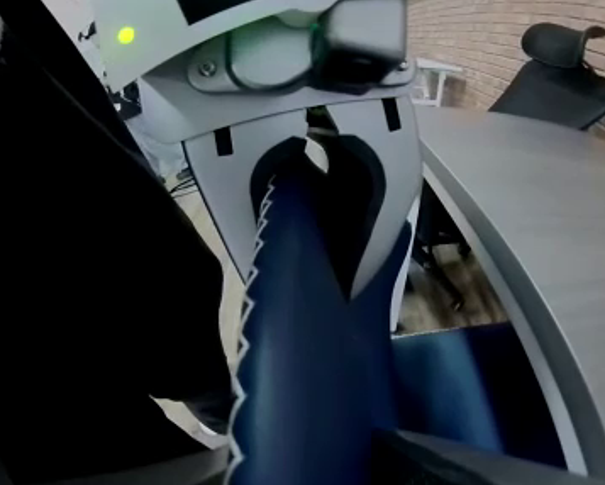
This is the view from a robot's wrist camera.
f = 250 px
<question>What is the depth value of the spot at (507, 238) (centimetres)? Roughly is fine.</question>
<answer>15cm</answer>
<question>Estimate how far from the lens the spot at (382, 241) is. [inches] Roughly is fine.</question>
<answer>5in</answer>
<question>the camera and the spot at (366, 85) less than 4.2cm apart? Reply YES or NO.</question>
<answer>NO</answer>
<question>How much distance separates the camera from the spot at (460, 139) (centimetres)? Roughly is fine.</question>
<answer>31cm</answer>
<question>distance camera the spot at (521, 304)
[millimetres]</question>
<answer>129mm</answer>
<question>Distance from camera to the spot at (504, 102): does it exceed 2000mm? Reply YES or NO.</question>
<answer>NO</answer>
